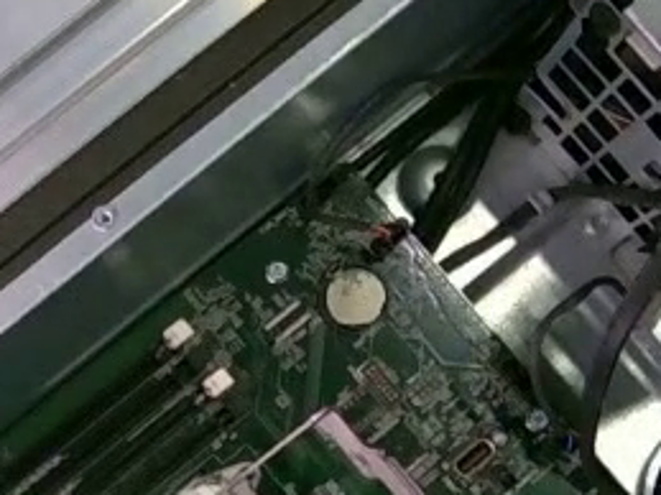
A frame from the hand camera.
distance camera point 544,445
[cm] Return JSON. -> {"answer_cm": 34.4}
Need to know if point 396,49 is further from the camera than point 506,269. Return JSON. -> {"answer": false}
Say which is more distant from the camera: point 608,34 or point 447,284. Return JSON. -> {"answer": "point 447,284"}
